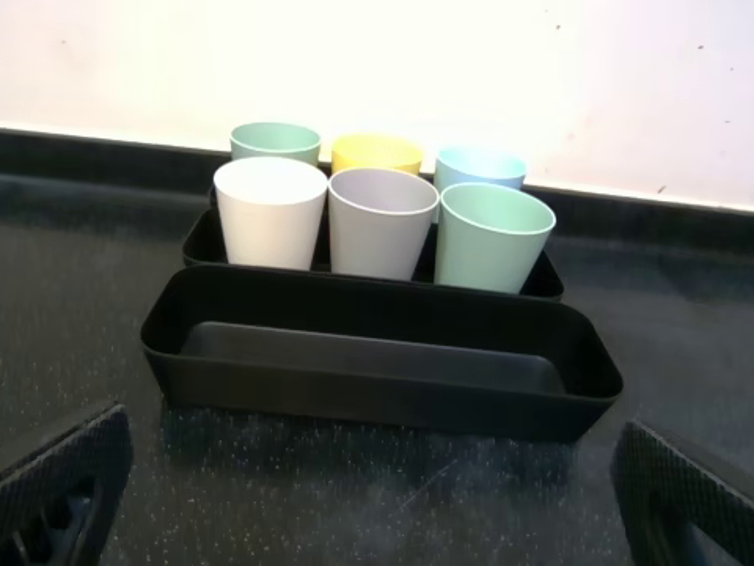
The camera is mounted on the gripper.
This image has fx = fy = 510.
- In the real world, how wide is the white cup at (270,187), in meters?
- 0.066 m.
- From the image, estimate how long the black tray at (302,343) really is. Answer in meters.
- 0.271 m.
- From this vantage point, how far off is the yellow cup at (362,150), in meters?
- 0.460 m.
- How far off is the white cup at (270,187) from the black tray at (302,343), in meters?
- 0.114 m.
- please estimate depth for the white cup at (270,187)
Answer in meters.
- 0.365 m.
